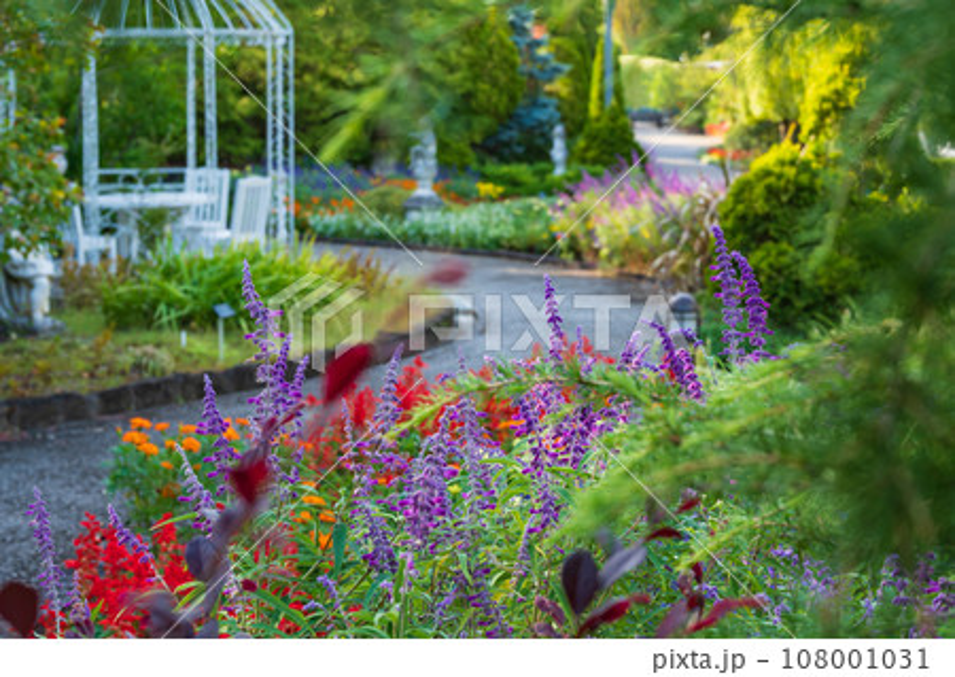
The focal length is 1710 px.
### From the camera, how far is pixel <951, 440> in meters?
2.16 meters

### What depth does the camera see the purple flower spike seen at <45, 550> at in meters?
2.73 meters

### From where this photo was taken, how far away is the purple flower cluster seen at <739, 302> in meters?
2.99 meters

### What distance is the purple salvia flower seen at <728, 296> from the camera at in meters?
2.89 meters

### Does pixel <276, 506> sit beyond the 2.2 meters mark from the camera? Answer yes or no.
yes

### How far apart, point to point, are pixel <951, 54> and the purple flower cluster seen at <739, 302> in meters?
0.88 meters

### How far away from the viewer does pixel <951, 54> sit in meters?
2.17 meters

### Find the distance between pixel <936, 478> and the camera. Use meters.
2.18 meters

